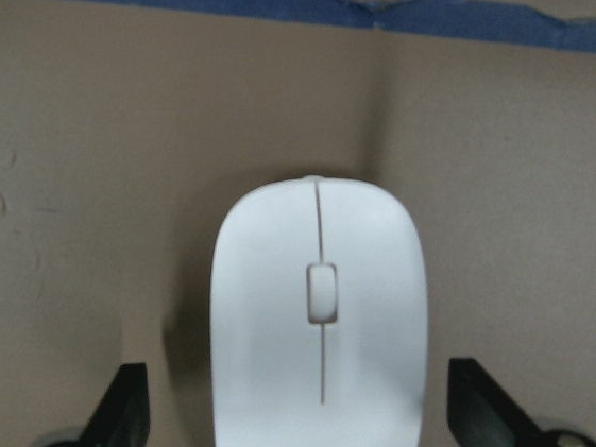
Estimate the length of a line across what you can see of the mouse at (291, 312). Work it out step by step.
Actual span: about 5.8 cm
Edges: (210, 312), (426, 312)
Span in the image = 426 - 210 = 216 px
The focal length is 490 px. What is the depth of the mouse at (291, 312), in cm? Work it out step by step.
Distance from the camera = focal length * actual span / span in the image = 490 * 5.8 / 216 = 13.2 cm
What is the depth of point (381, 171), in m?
0.144
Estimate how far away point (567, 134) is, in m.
0.144
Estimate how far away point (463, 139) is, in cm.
14.3
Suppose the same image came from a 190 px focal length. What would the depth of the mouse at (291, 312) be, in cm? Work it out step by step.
Distance from the camera = focal length * actual span / span in the image = 190 * 5.8 / 216 = 5.1 cm
